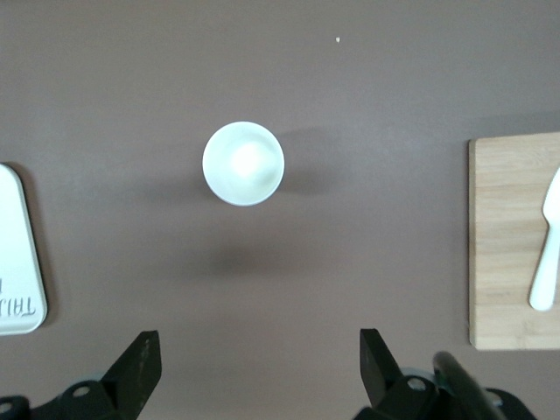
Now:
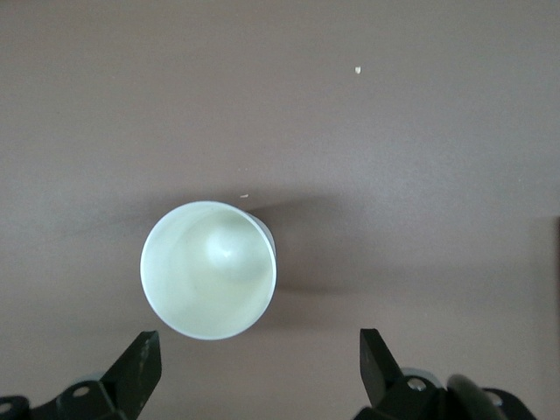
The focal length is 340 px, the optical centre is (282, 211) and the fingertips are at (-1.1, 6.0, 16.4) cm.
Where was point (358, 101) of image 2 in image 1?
[337, 62]
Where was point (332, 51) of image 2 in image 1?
[320, 25]
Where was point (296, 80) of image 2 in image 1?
[295, 46]
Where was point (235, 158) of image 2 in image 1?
[254, 101]
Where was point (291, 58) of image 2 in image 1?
[292, 30]
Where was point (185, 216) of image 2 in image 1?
[228, 133]
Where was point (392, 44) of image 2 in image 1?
[361, 21]
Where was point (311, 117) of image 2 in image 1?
[305, 73]
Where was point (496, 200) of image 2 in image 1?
[428, 130]
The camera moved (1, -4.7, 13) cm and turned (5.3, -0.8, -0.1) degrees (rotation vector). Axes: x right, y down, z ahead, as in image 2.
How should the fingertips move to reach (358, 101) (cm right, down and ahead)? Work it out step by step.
In image 1: (337, 62)
Lens distortion: small, but the point shifts too little to triangulate reliably
Estimated depth ~ 25.3 cm
Right of the camera = (x - centre x) * depth / focal length = (358 - 282) * 25.3 / 340 = 5.7 cm
Down from the camera = (y - centre y) * depth / focal length = (101 - 211) * 25.3 / 340 = -8.2 cm
Offset = (right, down, depth) - fingertips = (5.7, -8.2, 25.3) - (-1.1, 6.0, 16.4) = (6.8, -14.2, 8.9) cm
Would the fingertips close on that exact spot? no
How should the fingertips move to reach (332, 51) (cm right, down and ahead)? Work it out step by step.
In image 1: (320, 25)
Lens distortion: small, but the point shifts too little to triangulate reliably
Estimated depth ~ 25.3 cm
Right of the camera = (x - centre x) * depth / focal length = (332 - 282) * 25.3 / 340 = 3.7 cm
Down from the camera = (y - centre y) * depth / focal length = (51 - 211) * 25.3 / 340 = -11.9 cm
Offset = (right, down, depth) - fingertips = (3.7, -11.9, 25.3) - (-1.1, 6.0, 16.4) = (4.8, -17.9, 8.9) cm
Would the fingertips close on that exact spot? no
